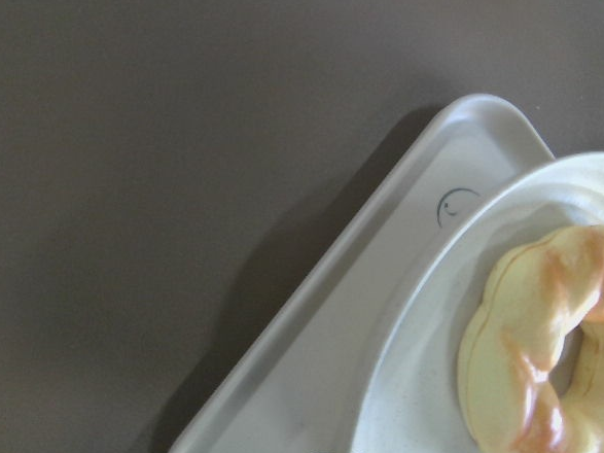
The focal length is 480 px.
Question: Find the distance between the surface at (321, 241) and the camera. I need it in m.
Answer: ~0.186m

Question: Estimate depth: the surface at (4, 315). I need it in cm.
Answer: ~14.0cm

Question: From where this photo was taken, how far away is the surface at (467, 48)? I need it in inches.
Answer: ~8.9in

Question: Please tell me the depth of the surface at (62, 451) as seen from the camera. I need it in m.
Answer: ~0.145m

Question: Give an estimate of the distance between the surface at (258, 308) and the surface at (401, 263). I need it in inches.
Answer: ~2.6in

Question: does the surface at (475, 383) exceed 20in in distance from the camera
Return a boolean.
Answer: False

